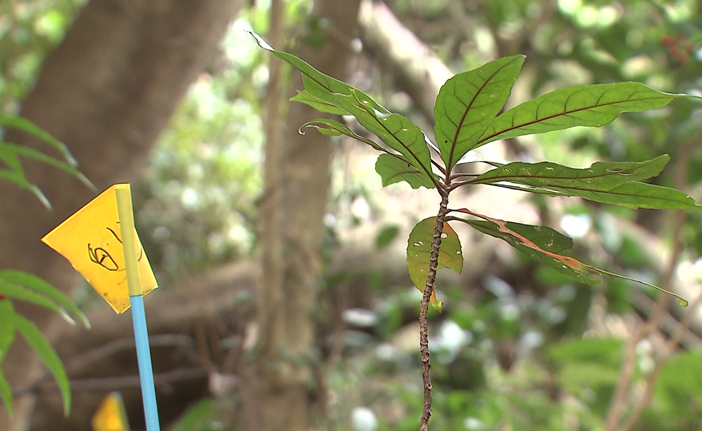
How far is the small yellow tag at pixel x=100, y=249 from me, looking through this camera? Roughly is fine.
It's about 0.47m away.
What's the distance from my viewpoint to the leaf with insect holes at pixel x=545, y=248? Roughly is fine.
The leaf with insect holes at pixel x=545, y=248 sits about 0.44m away.
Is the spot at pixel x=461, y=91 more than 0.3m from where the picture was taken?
yes
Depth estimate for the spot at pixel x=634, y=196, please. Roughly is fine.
That's 0.42m.
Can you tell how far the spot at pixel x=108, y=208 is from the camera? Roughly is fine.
Close to 0.47m.
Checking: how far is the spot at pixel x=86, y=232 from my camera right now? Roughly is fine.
Somewhere near 0.47m.
